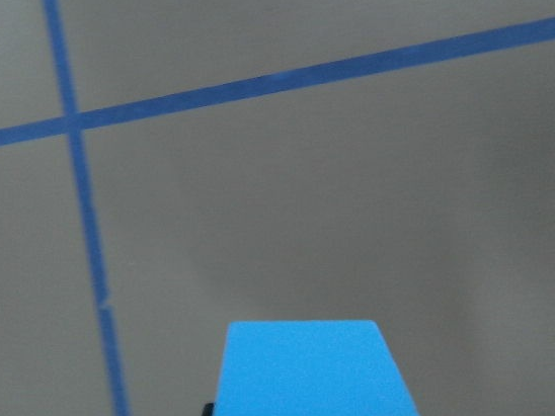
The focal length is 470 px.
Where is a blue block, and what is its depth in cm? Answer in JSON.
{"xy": [287, 368], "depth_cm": 12.1}
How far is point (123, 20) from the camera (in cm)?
26.1
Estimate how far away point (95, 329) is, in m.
0.265
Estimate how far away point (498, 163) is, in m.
0.216
